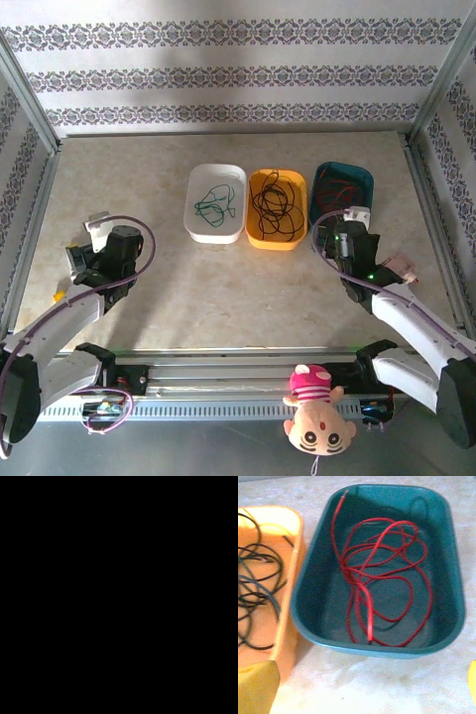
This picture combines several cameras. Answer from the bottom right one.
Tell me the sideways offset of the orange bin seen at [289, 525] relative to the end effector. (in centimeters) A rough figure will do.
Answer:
12 cm left
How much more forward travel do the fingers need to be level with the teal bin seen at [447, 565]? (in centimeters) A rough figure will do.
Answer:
15 cm
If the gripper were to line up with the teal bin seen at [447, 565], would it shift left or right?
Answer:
right
